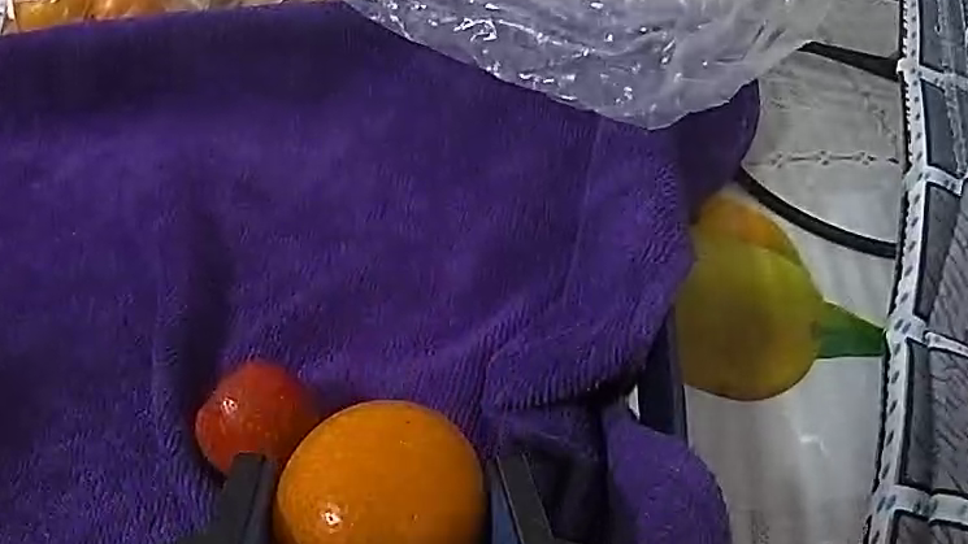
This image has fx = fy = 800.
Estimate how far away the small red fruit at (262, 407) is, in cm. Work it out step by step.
True size ≈ 2.3 cm
Endpoints: (213, 466), (291, 373)
Apparent size = sqrt((291 - 213)^2 + (466 - 373)^2) = 121 px
Distance from the camera = focal length * true size / apparent size = 800 * 2.3 / 121 = 15.2 cm
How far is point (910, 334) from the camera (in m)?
0.14
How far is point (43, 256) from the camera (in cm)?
21.3
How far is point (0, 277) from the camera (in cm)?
21.0
